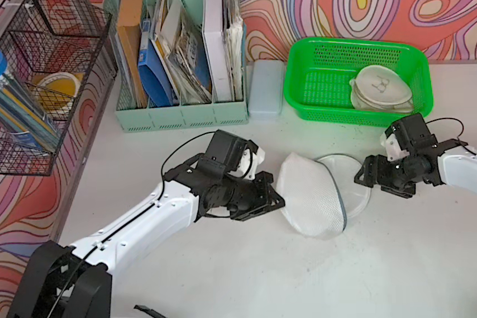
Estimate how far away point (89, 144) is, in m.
1.084
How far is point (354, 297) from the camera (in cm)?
83.1
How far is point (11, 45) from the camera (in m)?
0.775
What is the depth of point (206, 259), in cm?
86.1
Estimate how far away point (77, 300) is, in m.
0.415
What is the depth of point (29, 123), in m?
0.675
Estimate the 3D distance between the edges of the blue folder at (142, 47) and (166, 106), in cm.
16.0
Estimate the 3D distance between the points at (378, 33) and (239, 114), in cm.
46.8
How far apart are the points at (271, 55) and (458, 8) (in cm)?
54.8
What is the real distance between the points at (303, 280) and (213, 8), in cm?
64.3
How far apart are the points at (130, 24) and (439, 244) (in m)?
0.812
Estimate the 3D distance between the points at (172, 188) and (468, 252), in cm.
64.1
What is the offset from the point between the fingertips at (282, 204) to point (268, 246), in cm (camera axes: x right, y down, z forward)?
-3.2, 10.4, 5.5
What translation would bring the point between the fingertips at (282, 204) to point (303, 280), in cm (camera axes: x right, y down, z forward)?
4.1, 15.7, 0.7
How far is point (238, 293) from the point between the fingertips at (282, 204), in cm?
20.8
